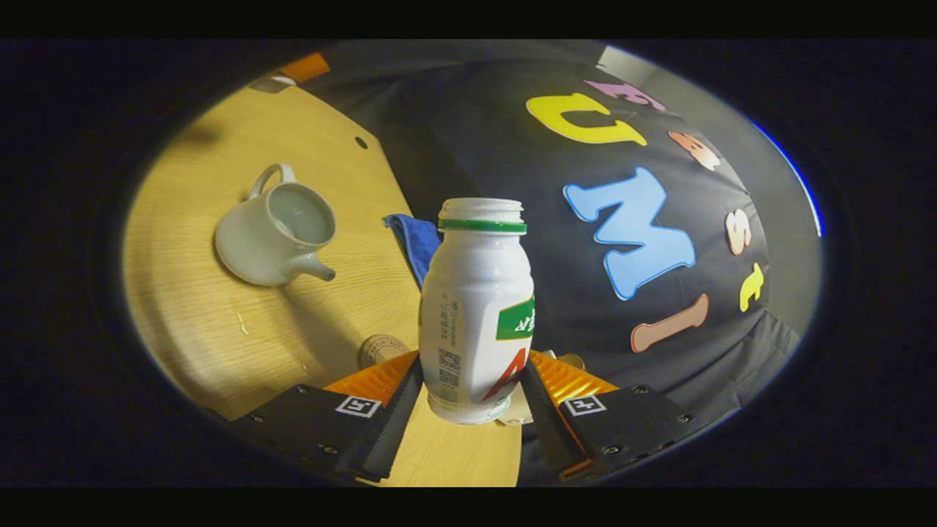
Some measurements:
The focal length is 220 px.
Does the width of the bottle exceed 0.03 m?
A. No
B. Yes
B. Yes
Please tell me the depth of the bottle as seen from the camera.
A. 0.16 m
B. 0.09 m
B. 0.09 m
